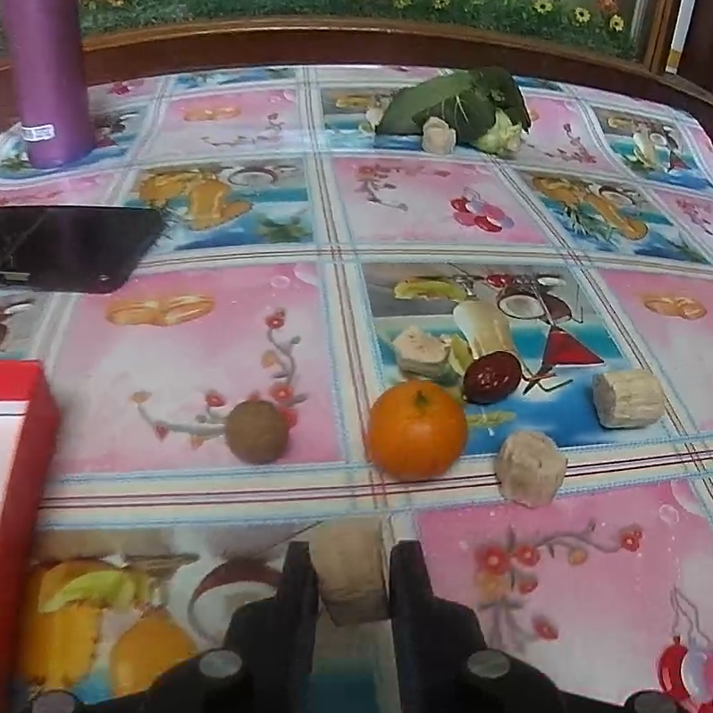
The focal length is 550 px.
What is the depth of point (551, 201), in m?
0.368
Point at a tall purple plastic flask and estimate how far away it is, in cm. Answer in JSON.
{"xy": [43, 40], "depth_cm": 30.1}
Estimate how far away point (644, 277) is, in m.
0.306
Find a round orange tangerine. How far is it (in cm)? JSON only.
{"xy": [415, 429], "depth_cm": 17.9}
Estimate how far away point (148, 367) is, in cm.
22.7
